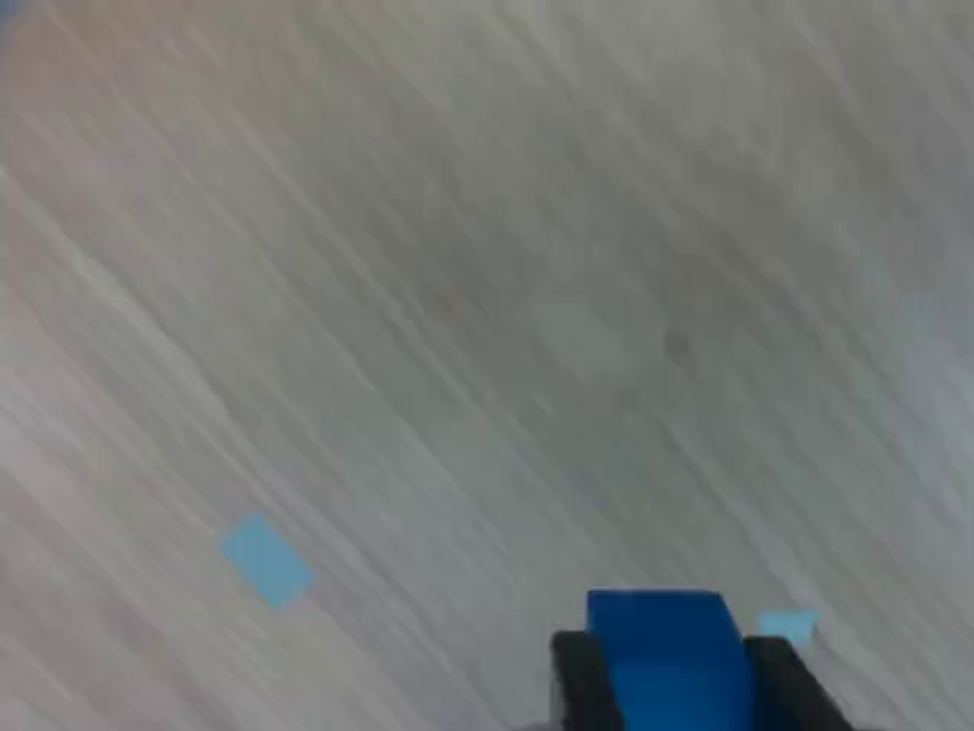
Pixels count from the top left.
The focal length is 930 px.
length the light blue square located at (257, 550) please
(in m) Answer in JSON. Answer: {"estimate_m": 0.029}
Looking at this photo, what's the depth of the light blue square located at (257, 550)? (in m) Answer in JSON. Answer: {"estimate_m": 0.289}
